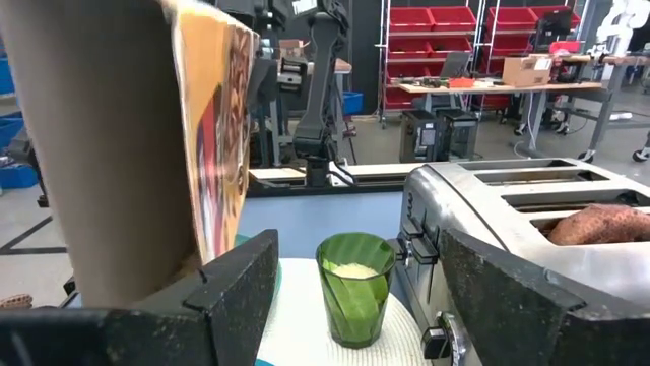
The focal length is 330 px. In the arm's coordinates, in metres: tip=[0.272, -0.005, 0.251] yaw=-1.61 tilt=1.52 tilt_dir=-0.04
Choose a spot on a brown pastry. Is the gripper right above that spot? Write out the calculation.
Brown pastry: at (605, 224)
Where the gripper would land: below the picture
Error right in the picture ~ 0.207 m
Error up in the picture ~ 0.130 m
Picture right, in the arm's axes = (cos(yaw), sin(yaw)) = (cos(-1.61), sin(-1.61)) = (-0.039, -0.999)
Picture up, in the arm's axes = (-sin(yaw), cos(yaw)) = (0.999, -0.039)
Move = error right * picture right + error up * picture up = 0.207 * (-0.039, -0.999) + 0.130 * (0.999, -0.039) = (0.122, -0.212) m
Goal = tip + move = (0.272, -0.005) + (0.122, -0.212) = (0.394, -0.217) m
Distance to move = sqrt(0.122**2 + (-0.212)**2) = 0.245 m
Lined up (within 0.02 m)? 0.245 >= 0.02, so no
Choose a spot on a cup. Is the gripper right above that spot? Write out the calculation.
Cup: at (355, 254)
Where the gripper would land: below the picture
Error right in the picture ~ 0.018 m
Error up in the picture ~ 0.244 m
Picture right, in the arm's axes = (cos(yaw), sin(yaw)) = (cos(-1.61), sin(-1.61)) = (-0.039, -0.999)
Picture up, in the arm's axes = (-sin(yaw), cos(yaw)) = (0.999, -0.039)
Move = error right * picture right + error up * picture up = 0.018 * (-0.039, -0.999) + 0.244 * (0.999, -0.039) = (0.243, -0.027) m
Goal = tip + move = (0.272, -0.005) + (0.243, -0.027) = (0.515, -0.032) m
Distance to move = sqrt(0.243**2 + (-0.027)**2) = 0.244 m
Lined up (within 0.02 m)? 0.244 >= 0.02, so no
